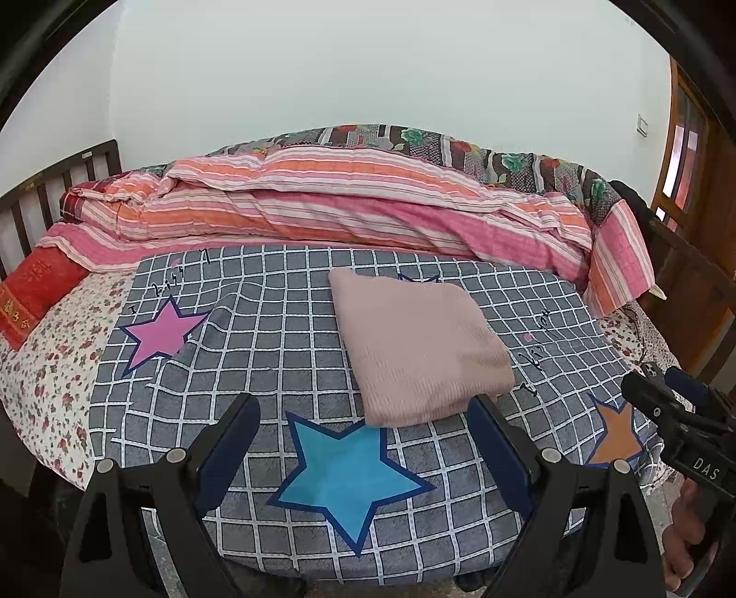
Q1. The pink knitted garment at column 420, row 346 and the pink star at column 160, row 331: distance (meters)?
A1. 0.397 m

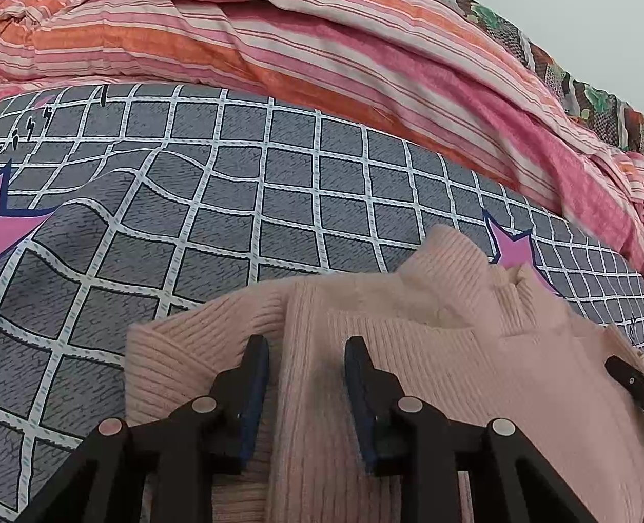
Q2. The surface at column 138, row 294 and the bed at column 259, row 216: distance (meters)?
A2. 0.095 m

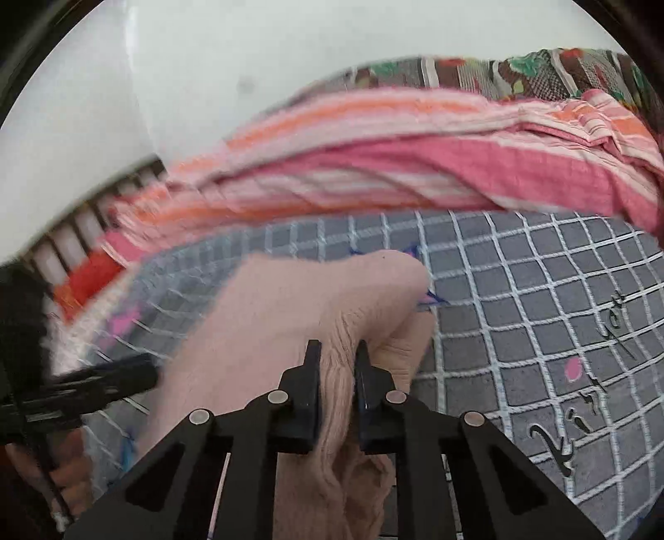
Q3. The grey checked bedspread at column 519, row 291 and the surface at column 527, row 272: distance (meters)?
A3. 0.027 m

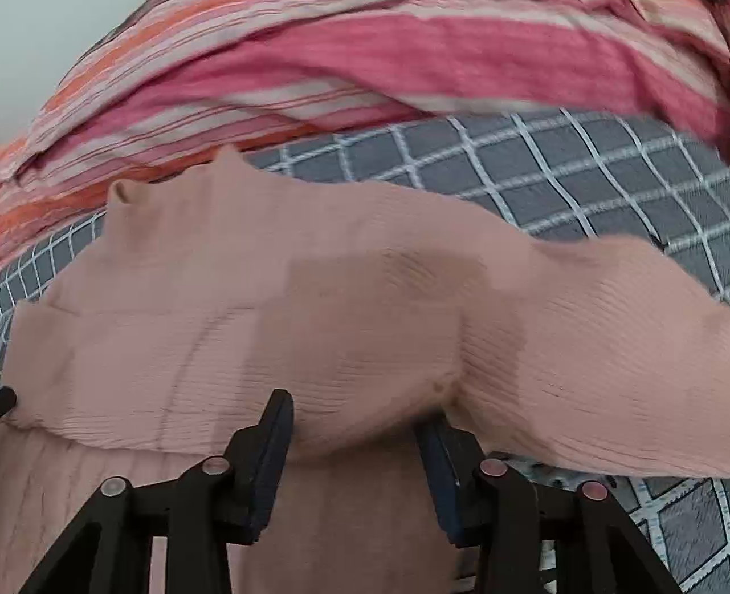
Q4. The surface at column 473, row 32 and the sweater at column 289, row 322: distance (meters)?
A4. 0.246 m

